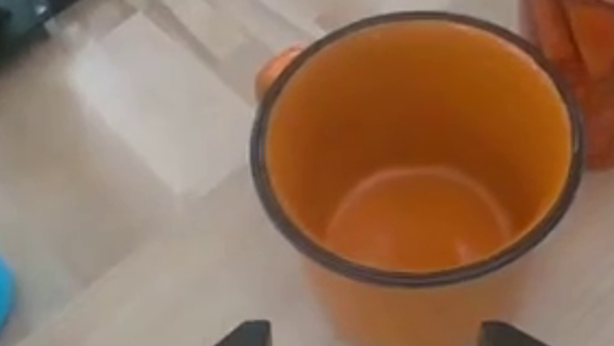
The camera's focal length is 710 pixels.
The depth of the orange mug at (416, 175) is 325mm.
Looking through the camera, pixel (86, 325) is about 332mm away.
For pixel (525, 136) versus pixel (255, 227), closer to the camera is pixel (525, 136).
